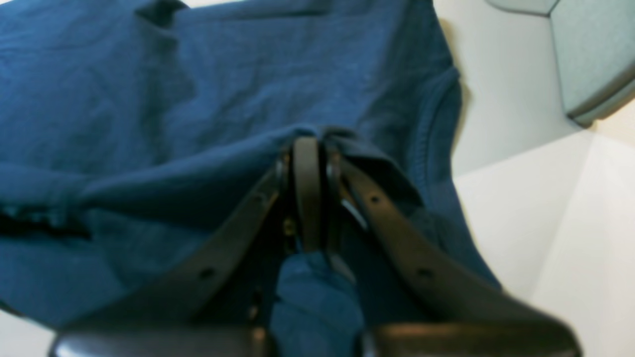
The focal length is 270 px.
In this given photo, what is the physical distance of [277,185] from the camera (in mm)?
90

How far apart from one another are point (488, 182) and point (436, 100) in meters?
0.070

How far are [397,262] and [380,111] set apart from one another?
0.472ft

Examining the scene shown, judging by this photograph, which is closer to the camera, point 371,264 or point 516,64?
point 371,264

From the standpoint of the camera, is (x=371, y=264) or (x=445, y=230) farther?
(x=445, y=230)

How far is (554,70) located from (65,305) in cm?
38.5

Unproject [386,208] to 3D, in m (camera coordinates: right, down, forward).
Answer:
(0.020, 0.008, 0.078)

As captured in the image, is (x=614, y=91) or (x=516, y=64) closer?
(x=614, y=91)

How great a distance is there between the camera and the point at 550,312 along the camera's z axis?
0.544 ft

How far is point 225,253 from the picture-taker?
0.062m

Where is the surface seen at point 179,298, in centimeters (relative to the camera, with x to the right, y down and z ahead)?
(-2.6, 2.2, 5.0)

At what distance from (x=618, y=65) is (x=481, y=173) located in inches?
3.79

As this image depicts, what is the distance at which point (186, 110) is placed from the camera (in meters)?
0.198

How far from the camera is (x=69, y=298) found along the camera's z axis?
158mm

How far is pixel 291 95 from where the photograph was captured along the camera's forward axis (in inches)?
7.89

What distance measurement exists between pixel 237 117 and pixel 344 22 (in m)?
0.119

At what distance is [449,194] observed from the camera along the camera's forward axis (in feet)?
0.612

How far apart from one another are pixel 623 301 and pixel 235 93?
0.955 feet

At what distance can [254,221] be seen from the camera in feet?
0.242

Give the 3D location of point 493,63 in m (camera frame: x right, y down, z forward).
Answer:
(0.147, -0.097, 0.226)

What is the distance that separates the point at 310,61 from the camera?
0.692 feet

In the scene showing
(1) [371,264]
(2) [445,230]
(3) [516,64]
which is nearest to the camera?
(1) [371,264]

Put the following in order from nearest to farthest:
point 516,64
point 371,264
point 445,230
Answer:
point 371,264, point 445,230, point 516,64
